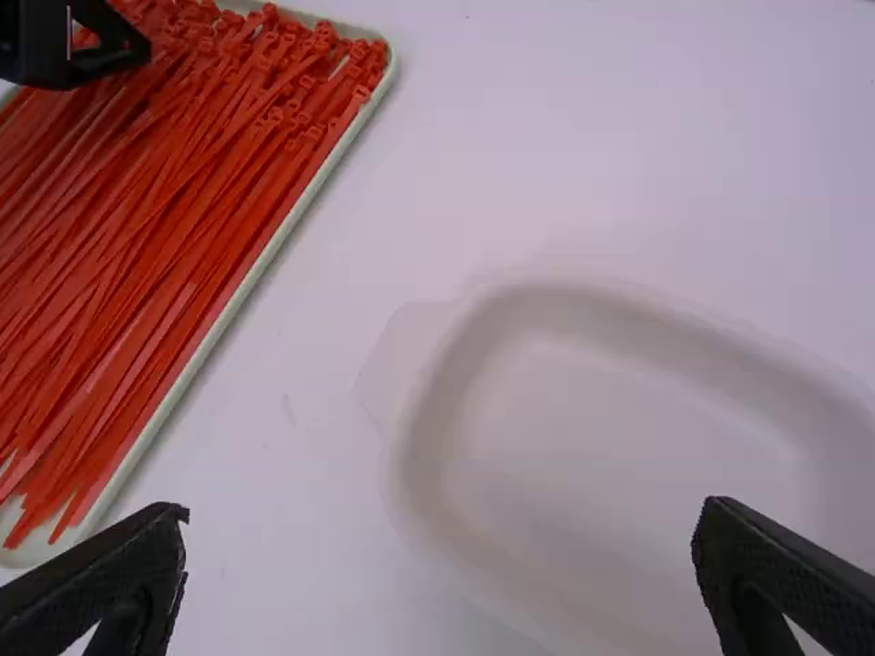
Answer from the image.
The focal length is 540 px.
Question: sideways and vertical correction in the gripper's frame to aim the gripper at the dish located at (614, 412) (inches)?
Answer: right: 3.2 inches, down: 2.8 inches

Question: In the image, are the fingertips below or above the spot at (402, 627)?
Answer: above

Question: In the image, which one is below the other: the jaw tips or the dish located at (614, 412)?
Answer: the jaw tips

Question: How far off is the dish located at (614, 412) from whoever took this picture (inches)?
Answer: 10.0 inches

